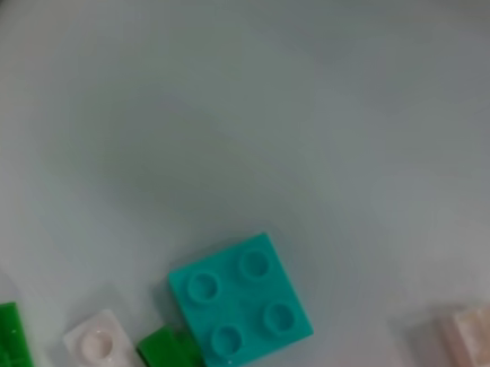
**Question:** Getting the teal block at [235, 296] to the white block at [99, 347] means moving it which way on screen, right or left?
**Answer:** Left

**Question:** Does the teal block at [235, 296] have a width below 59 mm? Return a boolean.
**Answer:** True

